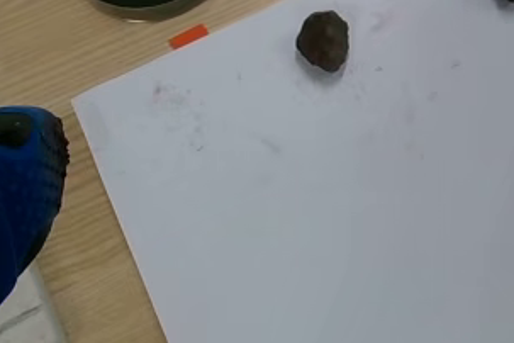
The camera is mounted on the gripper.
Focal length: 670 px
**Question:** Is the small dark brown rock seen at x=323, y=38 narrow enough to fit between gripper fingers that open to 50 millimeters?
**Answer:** yes

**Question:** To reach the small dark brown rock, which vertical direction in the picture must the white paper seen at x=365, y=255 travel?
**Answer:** up

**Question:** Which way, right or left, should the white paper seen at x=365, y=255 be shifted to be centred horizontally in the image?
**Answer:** left

